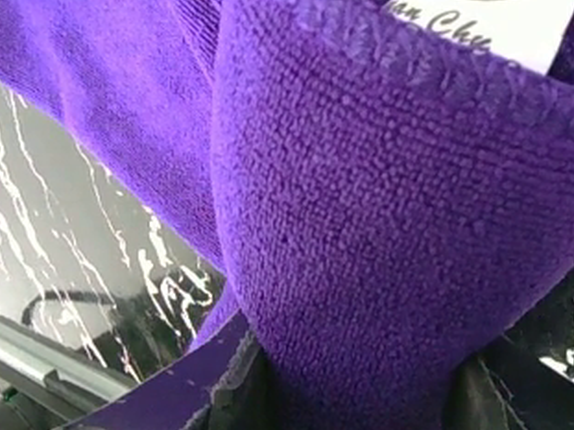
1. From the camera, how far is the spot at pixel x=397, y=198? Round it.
3 inches
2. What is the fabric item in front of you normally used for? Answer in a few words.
wiping or drying things
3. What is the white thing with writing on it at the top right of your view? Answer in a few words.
a fabric label or tag
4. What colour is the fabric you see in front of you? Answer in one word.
purple
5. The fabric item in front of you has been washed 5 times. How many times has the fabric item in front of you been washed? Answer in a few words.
5 times
